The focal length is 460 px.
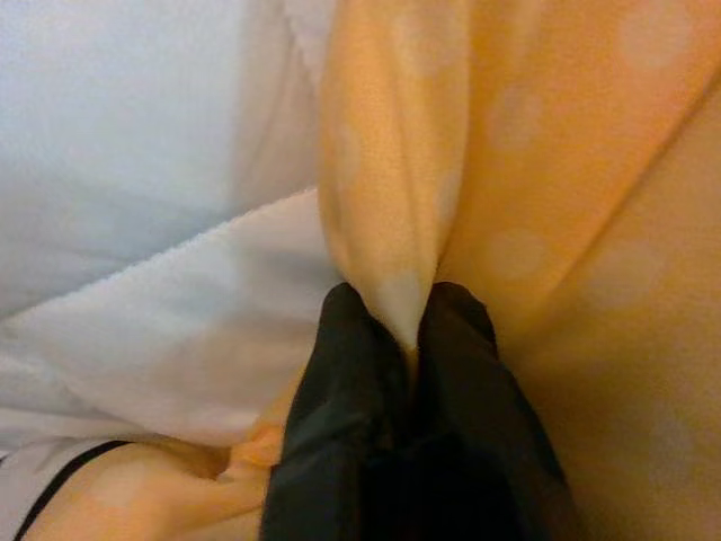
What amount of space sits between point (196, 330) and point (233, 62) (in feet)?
0.181

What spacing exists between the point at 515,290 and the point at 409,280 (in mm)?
24

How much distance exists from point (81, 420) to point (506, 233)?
0.120 meters

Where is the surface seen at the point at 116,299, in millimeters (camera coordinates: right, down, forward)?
(-52, 7, 99)

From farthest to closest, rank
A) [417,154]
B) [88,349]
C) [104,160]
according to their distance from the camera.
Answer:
[88,349] > [104,160] > [417,154]

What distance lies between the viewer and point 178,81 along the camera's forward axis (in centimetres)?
8.0

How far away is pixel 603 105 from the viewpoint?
0.219 ft

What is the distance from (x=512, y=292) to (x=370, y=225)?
3.0 cm

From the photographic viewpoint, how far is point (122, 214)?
0.088 metres

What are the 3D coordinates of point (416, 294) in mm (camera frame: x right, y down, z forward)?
(8, 4, 65)

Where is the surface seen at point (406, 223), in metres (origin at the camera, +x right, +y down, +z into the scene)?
(0.006, -0.006, 0.063)

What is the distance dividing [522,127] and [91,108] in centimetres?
7.4

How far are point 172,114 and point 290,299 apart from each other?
0.136ft

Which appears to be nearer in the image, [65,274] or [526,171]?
[526,171]

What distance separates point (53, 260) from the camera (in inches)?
3.70

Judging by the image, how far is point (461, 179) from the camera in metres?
0.069

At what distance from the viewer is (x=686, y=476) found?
0.064m

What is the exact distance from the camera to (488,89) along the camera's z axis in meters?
0.071

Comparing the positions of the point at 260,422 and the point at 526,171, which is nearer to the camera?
the point at 526,171

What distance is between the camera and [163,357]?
10.3cm

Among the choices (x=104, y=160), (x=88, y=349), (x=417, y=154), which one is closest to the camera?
(x=417, y=154)

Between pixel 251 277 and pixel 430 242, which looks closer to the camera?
pixel 430 242

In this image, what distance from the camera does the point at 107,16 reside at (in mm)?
76
